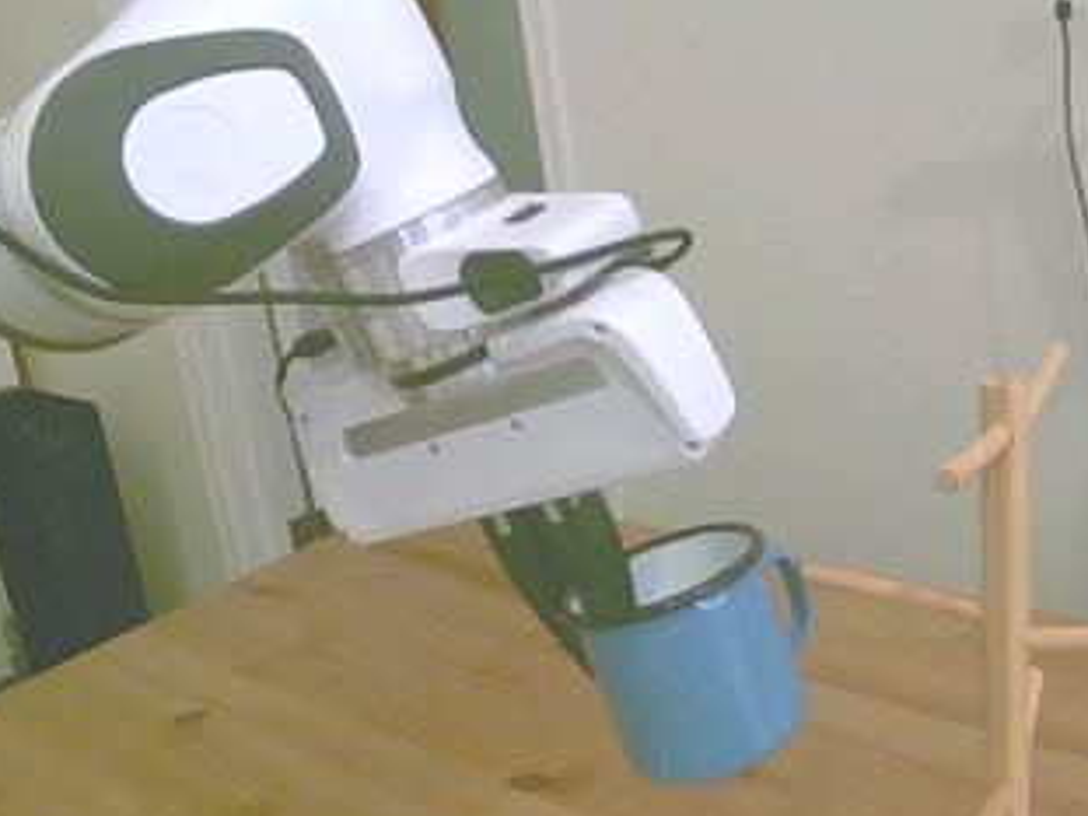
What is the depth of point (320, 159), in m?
0.475
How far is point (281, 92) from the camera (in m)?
0.468
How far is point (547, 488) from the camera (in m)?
0.553
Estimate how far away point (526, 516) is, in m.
0.571
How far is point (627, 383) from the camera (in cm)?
51.5
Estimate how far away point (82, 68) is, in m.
0.446
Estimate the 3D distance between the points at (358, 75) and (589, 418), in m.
0.154
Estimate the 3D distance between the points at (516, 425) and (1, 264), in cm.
19.6
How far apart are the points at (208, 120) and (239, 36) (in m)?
0.035
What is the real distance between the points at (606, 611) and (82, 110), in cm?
28.0
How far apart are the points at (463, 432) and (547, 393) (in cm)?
4.7
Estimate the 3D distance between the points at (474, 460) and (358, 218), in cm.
11.3
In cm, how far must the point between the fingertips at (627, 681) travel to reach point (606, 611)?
4.4
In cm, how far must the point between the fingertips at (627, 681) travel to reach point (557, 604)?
4.8
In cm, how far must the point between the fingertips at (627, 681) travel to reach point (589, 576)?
5.9
